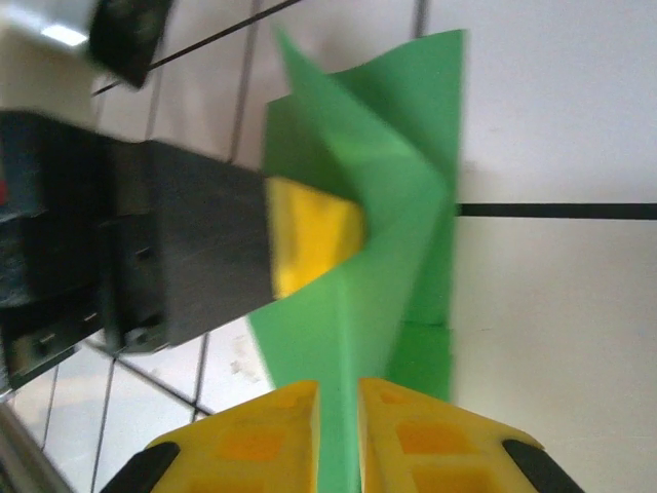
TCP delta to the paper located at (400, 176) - right: 22mm, up: 34mm, forward: 65mm
